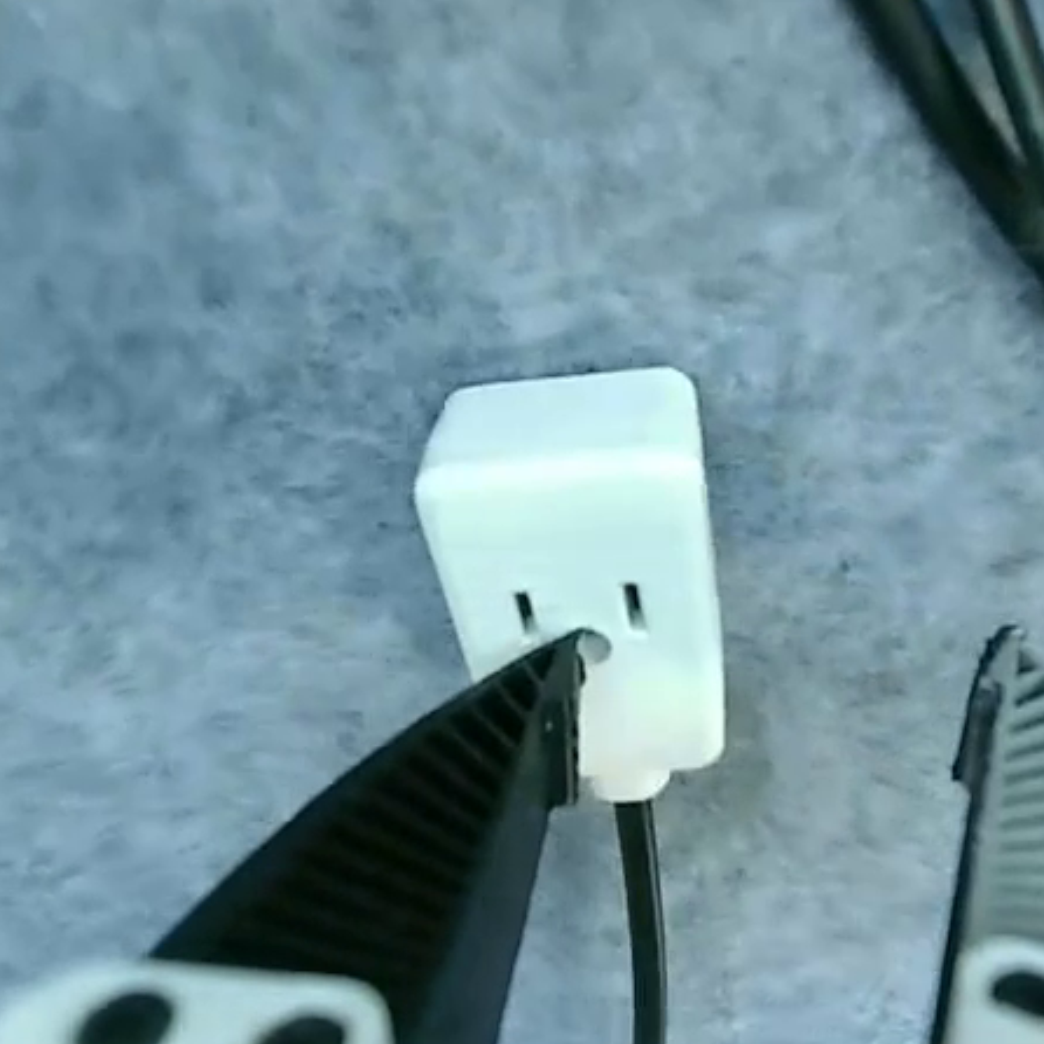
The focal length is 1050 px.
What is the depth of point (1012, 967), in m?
0.078
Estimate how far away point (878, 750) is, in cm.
18.6
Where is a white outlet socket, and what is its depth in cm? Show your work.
Pixel: (572, 565)
Endpoints: (447, 605), (715, 575)
Span in pixels = sqrt((715 - 447)^2 + (605 - 575)^2) = 270 px
Actual span ≈ 3.4 cm
Depth = focal length * actual span / span in pixels = 1050 * 3.4 / 270 = 13.2 cm
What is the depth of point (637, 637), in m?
0.137
